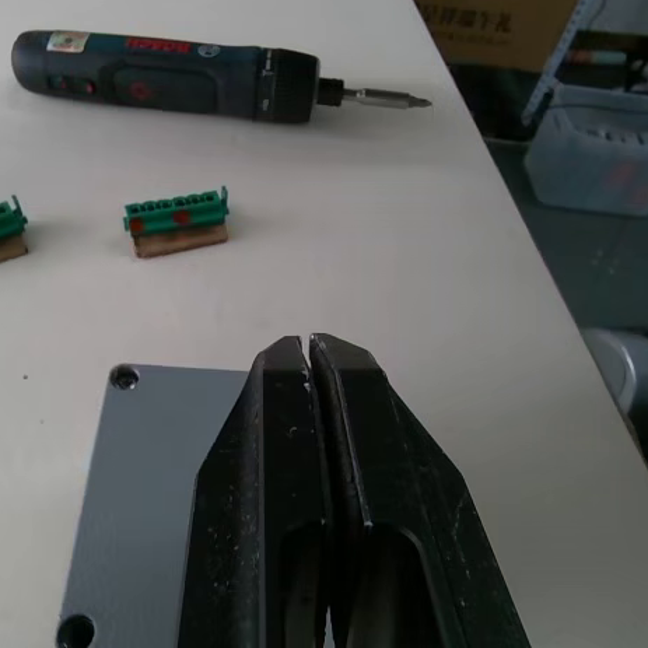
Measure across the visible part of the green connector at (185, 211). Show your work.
Real size ≈ 4.8 cm
Endpoints: (123, 223), (225, 204)
Size in pixels = √((225 - 123)² + (223 - 204)²) = 104 px
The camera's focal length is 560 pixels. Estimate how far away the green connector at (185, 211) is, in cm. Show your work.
Depth = focal length × real size / size in pixels = 560 × 4.8 / 104 = 25.8 cm
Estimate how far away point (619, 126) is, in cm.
122.8
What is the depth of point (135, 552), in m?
0.13
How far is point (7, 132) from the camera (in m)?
0.31
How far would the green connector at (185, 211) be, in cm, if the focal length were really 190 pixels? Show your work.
Depth = focal length × real size / size in pixels = 190 × 4.8 / 104 = 8.8 cm
